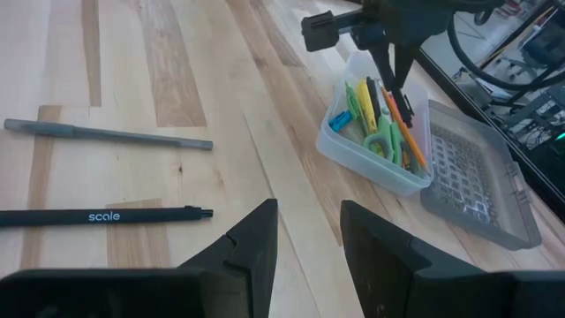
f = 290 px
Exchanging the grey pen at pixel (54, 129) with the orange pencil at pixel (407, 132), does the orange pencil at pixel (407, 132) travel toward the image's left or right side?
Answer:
left
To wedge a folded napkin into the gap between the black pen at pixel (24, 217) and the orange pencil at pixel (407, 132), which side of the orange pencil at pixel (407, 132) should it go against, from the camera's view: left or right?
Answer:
left
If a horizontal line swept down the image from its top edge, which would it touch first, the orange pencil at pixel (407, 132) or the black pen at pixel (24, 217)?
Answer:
the orange pencil
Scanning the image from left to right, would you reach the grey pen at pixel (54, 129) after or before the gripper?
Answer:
before
